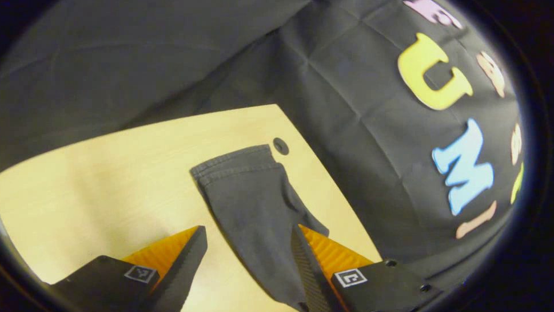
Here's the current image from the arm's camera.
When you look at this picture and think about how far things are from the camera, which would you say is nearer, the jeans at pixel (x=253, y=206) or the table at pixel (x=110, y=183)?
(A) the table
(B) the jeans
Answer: (A) the table
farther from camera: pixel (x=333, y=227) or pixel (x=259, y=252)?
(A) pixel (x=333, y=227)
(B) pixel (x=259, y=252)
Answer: (A) pixel (x=333, y=227)
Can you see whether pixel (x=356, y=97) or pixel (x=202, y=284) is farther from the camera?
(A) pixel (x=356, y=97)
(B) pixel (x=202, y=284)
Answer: (A) pixel (x=356, y=97)
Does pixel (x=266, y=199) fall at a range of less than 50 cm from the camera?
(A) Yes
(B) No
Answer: (A) Yes
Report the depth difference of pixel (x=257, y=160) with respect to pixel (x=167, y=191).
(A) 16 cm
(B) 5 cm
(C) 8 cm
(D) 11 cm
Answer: (A) 16 cm
